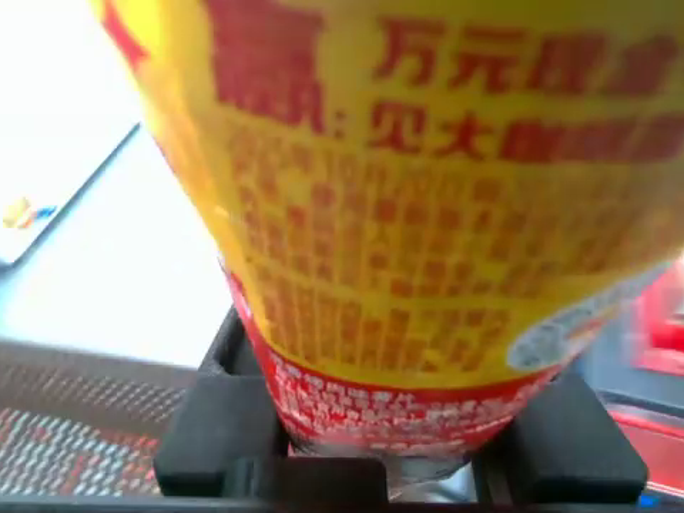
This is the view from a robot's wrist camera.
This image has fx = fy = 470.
true distance point [679, 327] to point [683, 364] (cm)	3
point [616, 391] depth (cm)	25
est. distance point [624, 349] to point [616, 391] (cm)	2
distance from camera to point [683, 364] (cm)	24
spatial distance point [667, 473] to point [680, 346] (cm)	7
